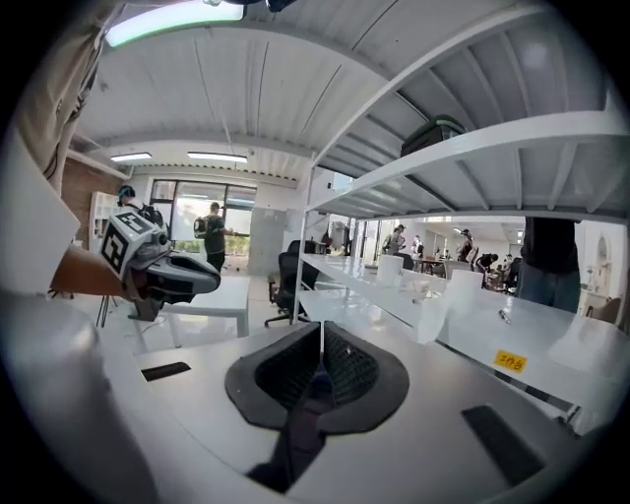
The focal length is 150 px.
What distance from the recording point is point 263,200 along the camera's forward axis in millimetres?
4139

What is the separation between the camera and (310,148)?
251.4 cm

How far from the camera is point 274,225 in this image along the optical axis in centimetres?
400.6

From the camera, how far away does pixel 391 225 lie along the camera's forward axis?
6.489 metres

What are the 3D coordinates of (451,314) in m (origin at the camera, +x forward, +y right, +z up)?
(0.252, 0.290, -0.140)

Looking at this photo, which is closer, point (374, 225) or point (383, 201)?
point (383, 201)

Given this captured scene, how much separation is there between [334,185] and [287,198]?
1.732 meters

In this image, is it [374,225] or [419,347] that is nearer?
[419,347]

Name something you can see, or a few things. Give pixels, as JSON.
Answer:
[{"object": "dark strap", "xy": [294, 437]}]

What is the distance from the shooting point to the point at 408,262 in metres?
2.275

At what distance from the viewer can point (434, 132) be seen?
13.43 inches

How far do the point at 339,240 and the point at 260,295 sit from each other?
3322 mm

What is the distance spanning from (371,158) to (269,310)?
7.763ft

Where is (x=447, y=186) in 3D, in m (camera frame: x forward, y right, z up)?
(0.436, 0.481, 0.251)

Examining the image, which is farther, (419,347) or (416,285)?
(419,347)

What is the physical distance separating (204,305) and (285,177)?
4.385 meters

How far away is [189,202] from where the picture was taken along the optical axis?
11.555ft

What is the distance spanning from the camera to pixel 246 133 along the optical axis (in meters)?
2.039
